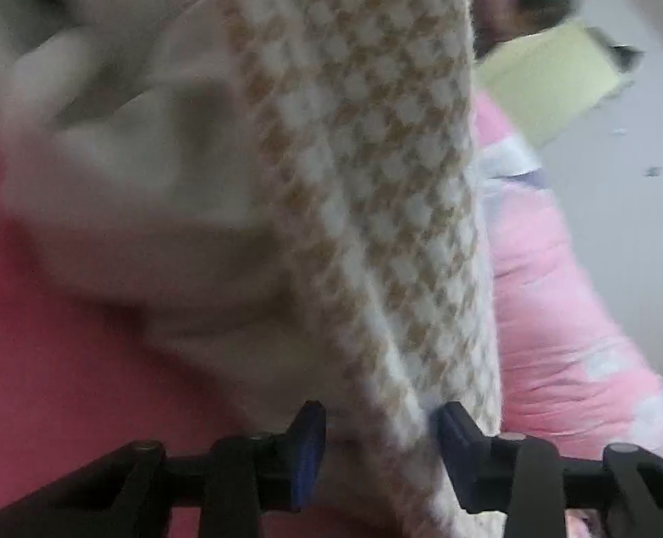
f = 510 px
Between the cream garment at (123, 152) and point (617, 174), how far is it? Report lengths in cm. Digits only. 300.7
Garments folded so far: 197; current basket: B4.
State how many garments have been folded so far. 197 garments
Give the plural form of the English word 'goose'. Geese
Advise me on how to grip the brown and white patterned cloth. Pinch a fold gently and avoid snagging the fibers.
Which is at a greater distance from the camera, point (154, 357) or point (242, 468)? point (154, 357)
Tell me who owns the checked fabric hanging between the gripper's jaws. I can't tell from the photo who owns it.
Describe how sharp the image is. Soft and somewhat blurry.
please estimate depth for the cream garment at (123, 152)
Report lengths in cm. Digits only. 16.3
closer one? point (617, 174) / point (75, 78) point (75, 78)
